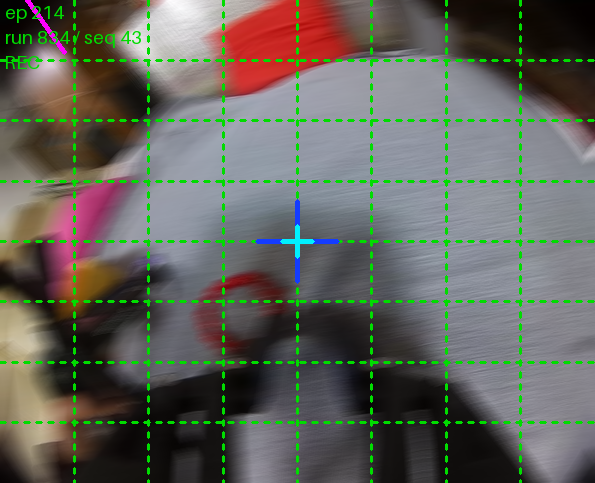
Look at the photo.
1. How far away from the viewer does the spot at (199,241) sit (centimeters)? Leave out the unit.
20
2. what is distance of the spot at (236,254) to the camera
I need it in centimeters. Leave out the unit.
18
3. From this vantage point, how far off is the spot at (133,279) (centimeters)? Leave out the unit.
25
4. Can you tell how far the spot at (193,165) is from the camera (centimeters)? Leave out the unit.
33
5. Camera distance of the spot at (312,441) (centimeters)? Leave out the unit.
9
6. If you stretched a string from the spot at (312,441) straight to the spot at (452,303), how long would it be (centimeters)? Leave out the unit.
11
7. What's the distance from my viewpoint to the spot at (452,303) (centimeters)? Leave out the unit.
10
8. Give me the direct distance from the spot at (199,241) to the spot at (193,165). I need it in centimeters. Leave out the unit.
21
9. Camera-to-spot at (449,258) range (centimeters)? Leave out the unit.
11
